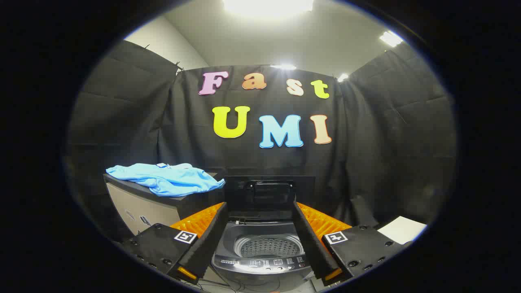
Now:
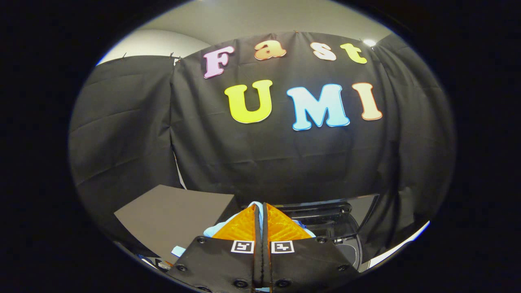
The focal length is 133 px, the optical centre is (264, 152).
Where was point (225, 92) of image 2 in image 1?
[213, 110]
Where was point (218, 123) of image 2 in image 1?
[201, 133]
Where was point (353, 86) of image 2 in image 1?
[311, 117]
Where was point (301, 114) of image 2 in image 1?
[267, 135]
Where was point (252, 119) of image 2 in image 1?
[229, 135]
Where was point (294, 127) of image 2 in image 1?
[260, 145]
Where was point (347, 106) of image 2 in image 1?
[303, 132]
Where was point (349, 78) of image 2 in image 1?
[309, 110]
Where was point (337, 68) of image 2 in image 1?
[302, 101]
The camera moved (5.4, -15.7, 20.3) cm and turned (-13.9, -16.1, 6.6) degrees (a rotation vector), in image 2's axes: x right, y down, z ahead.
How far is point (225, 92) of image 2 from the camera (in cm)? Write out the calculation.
Match in image 1: (213, 110)
Lens distortion: too large to triangulate
Depth by eye ≈ 80.9 cm
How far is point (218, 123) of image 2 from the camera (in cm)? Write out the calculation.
Match in image 1: (201, 133)
Lens distortion: too large to triangulate
Depth by eye ≈ 84.7 cm
